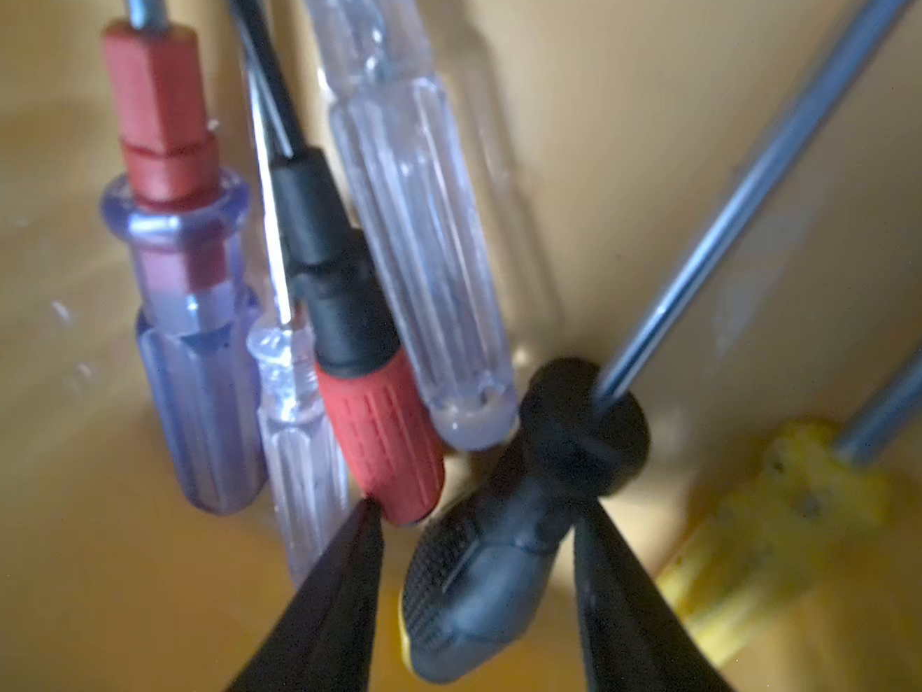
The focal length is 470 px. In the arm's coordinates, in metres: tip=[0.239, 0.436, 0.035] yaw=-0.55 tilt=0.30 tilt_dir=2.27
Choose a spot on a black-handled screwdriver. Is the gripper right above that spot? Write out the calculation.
Black-handled screwdriver: pixel (469, 595)
Going straight down, the gripper lands at: (464, 544)
Gap right in the image ≈ 0.002 m
Gap up in the image ≈ -0.006 m
Image right, in the arm's axes = (cos(yaw), sin(yaw)) = (cos(-0.55), sin(-0.55)) = (0.853, -0.523)
Image up, in the arm's axes = (-sin(yaw), cos(yaw)) = (0.523, 0.853)
Move = gap right × image right + gap up × image up = 0.002 × (0.853, -0.523) + (-0.006) × (0.523, 0.853) = (-0.001, -0.006) m
Goal = tip + move = (0.239, 0.436) + (-0.001, -0.006) = (0.238, 0.430) m
Length of the move = √((-0.001)² + (-0.006)²) = 0.006 m
Lined up (within 0.02 m)? 0.006 < 0.02, so yes
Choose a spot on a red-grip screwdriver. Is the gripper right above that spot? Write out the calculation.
Red-grip screwdriver: pixel (380, 443)
Going straight down, the gripper lands at: (464, 544)
Gap right in the image ≈ -0.016 m
Gap up in the image ≈ 0.022 m
Image right, in the arm's axes = (cos(yaw), sin(yaw)) = (cos(-0.55), sin(-0.55)) = (0.853, -0.523)
Image up, in the arm's axes = (-sin(yaw), cos(yaw)) = (0.523, 0.853)
Move = gap right × image right + gap up × image up = -0.016 × (0.853, -0.523) + 0.022 × (0.523, 0.853) = (-0.002, 0.027) m
Goal = tip + move = (0.239, 0.436) + (-0.002, 0.027) = (0.237, 0.463) m
Length of the move = √((-0.002)² + 0.027²) = 0.027 m
Lined up (within 0.02 m)? 0.027 ≥ 0.02, so no
